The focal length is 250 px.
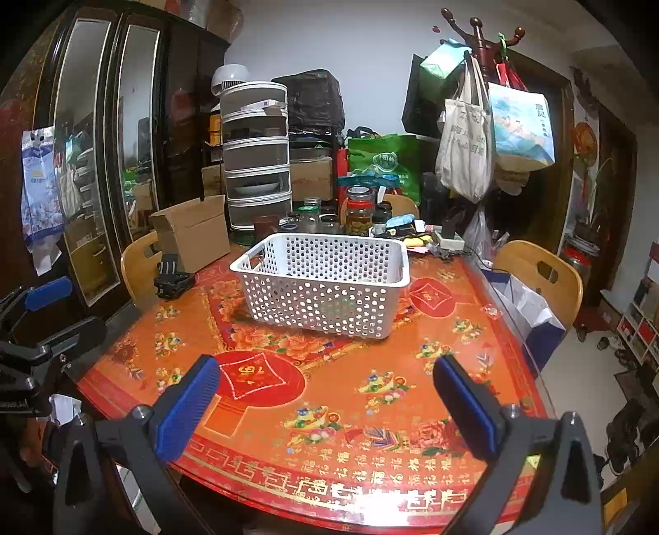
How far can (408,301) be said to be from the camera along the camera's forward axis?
53.7 cm

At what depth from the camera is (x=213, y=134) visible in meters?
1.162

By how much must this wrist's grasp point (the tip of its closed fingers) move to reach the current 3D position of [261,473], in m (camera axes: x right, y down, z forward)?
(-0.078, 0.188, 0.099)

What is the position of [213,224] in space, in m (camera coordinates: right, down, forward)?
(-0.350, -0.181, 0.713)

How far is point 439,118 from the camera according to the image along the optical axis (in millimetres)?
784

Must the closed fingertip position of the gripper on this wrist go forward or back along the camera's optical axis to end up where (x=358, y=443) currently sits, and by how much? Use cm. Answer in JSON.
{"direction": "forward", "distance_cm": 13.8}

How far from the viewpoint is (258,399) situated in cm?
32.8

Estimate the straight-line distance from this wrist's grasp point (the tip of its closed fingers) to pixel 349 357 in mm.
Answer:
289

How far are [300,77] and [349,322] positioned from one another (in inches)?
48.13

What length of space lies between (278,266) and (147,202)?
1509mm

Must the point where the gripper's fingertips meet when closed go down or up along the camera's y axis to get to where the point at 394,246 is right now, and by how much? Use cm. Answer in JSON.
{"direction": "up", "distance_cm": 11.4}

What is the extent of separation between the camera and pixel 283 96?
2.243 ft

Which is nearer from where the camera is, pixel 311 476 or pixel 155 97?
pixel 311 476

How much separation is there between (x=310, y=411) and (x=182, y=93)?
1489 millimetres

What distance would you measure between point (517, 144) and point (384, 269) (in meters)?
0.694

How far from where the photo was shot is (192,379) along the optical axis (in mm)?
85

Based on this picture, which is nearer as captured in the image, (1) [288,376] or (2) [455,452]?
(2) [455,452]

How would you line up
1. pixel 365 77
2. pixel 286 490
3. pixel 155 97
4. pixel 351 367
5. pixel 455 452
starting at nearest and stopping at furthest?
pixel 286 490, pixel 455 452, pixel 351 367, pixel 155 97, pixel 365 77

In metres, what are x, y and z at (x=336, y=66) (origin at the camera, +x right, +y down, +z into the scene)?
(0.062, -1.378, 1.166)

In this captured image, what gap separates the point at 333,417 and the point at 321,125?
122.3 cm

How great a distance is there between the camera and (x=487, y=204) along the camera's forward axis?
34.41 inches

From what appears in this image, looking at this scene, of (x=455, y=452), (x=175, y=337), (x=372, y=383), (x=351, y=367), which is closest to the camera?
(x=455, y=452)

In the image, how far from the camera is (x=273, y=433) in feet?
0.922

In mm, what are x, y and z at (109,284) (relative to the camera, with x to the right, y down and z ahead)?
(-911, 8, 771)

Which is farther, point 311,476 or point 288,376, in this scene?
point 288,376

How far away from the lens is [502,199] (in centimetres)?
88.3

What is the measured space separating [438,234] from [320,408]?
0.765m
